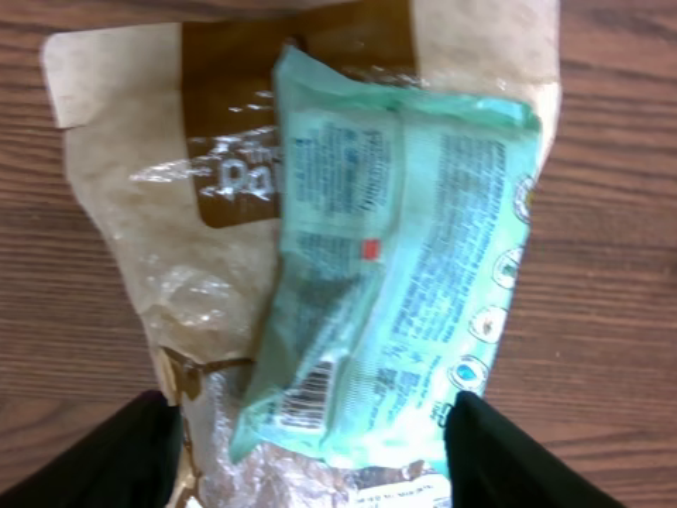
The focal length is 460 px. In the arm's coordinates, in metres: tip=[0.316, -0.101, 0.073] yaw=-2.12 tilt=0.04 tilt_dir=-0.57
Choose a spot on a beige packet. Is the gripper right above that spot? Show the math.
Beige packet: pixel (160, 86)
Going straight down, the gripper lands at: (295, 307)
Error right in the picture ≈ -0.042 m
Error up in the picture ≈ 0.060 m
Picture right, in the arm's axes = (cos(yaw), sin(yaw)) = (cos(-2.12), sin(-2.12)) = (-0.522, -0.853)
Picture up, in the arm's axes = (-sin(yaw), cos(yaw)) = (0.853, -0.522)
Move = error right × picture right + error up × picture up = -0.042 × (-0.522, -0.853) + 0.060 × (0.853, -0.522) = (0.073, 0.005) m
Target = tip + move = (0.316, -0.101) + (0.073, 0.005) = (0.389, -0.096) m
Length of the move = √(0.073² + 0.005²) = 0.073 m
Lined up (within 0.02 m)? 0.073 ≥ 0.02, so no
